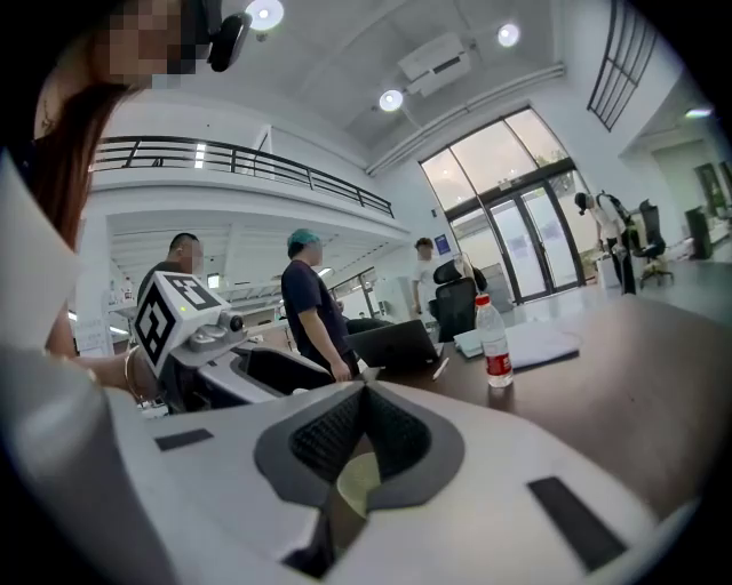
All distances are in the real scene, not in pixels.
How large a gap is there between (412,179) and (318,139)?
2498 millimetres

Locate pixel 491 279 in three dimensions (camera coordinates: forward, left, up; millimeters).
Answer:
(3285, -2678, 377)

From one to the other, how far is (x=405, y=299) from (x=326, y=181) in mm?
3076

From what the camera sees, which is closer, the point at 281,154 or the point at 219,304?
the point at 219,304

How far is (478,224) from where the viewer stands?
342.4 cm

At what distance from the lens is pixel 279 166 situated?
226.7 cm

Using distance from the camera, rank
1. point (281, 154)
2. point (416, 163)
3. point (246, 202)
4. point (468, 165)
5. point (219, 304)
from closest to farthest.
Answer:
1. point (219, 304)
2. point (246, 202)
3. point (281, 154)
4. point (468, 165)
5. point (416, 163)

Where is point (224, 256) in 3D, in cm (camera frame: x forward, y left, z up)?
(248.6, 252.1, 70.8)

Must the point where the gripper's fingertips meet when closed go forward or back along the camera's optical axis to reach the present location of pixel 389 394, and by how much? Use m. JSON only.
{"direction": "back", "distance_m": 0.020}

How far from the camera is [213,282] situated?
242.3 centimetres

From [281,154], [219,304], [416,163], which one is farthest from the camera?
[416,163]

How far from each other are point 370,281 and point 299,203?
3.41 m

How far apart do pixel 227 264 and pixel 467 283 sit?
11.136 feet

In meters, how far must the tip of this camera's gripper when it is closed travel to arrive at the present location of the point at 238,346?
0.13

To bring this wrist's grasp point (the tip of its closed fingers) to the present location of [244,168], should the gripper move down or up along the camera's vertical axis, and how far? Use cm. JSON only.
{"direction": "up", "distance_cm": 193.1}

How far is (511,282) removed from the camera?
3.17m

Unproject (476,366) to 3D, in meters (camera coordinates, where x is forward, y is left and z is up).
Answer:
(0.466, -0.338, -0.218)

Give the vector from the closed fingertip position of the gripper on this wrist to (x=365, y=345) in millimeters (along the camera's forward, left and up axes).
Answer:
(528, 3, -132)

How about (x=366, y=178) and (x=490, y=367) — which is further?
(x=366, y=178)

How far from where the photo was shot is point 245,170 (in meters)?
1.90

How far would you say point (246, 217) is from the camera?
5.338 feet

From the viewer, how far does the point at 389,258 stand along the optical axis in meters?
4.70

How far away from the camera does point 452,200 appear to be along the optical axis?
3648mm

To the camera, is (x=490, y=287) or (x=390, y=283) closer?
(x=490, y=287)

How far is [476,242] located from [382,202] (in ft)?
8.32

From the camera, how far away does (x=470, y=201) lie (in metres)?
3.40

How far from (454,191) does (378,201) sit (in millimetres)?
1926
